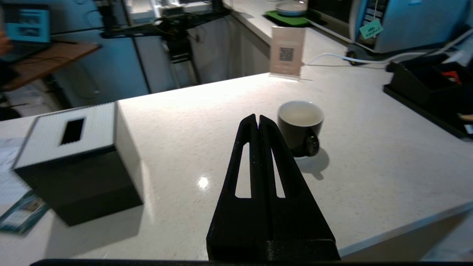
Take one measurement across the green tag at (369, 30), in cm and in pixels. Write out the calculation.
Actual span ≈ 6.5 cm
Opposite edges: (362, 34), (380, 25)
Span in the image = √((380 - 362)² + (34 - 25)²) = 20 px
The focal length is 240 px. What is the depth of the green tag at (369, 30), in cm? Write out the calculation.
Depth = focal length · actual span / span in the image = 240 · 6.5 / 20 = 78.0 cm
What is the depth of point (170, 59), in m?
1.51
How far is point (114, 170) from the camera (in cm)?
36.4
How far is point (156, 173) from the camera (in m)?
0.50
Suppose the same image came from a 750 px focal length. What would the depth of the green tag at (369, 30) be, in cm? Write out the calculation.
Depth = focal length · actual span / span in the image = 750 · 6.5 / 20 = 243.8 cm
